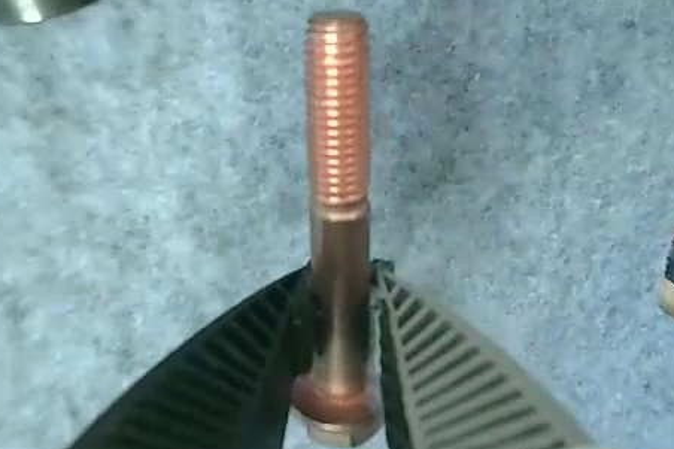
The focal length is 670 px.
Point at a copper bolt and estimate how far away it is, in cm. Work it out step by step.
Location: (336, 396)
Endpoints: (336, 14), (336, 445)
Apparent size = 445 - 14 = 431 px
Real size ≈ 7.6 cm
Distance = focal length * real size / apparent size = 670 * 7.6 / 431 = 11.8 cm
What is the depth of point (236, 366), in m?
0.10
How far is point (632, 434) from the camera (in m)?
0.23
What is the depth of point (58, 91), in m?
0.12
